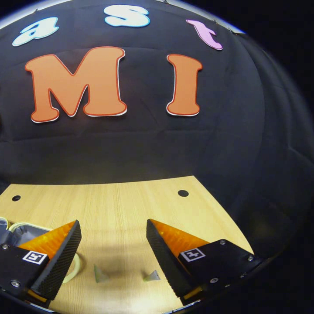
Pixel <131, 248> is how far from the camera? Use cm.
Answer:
34.1
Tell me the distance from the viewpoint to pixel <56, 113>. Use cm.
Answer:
38.6
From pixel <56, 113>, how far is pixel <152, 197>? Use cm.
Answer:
54.2
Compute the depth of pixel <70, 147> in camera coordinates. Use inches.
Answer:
18.7
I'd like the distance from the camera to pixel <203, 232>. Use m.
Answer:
0.422
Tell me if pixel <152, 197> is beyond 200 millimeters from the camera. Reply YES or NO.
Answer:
YES.
